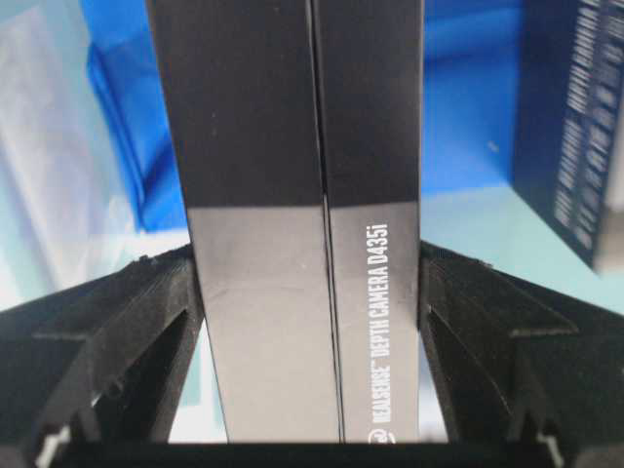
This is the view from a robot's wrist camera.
Tell me how far into the scene the box at x=303, y=195 sits, measured from the camera. (Unit: inches)
Approximately 5.3 inches.
In terms of distance to the camera, which is greater: the spot at pixel x=398, y=299 or the spot at pixel x=459, y=389?
The spot at pixel x=398, y=299.
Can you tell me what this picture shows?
A close-up of a black and grey box between two dark gripper fingers, with a blue item and another dark box blurred on a pale surface behind it.
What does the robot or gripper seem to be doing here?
Picking up or holding a box
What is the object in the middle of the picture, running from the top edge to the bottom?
It is a black and grey box labelled as a RealSense Depth Camera D435i.
Please report the distance between the lens and the spot at pixel x=606, y=400. (Unit: inches)
Approximately 3.4 inches.
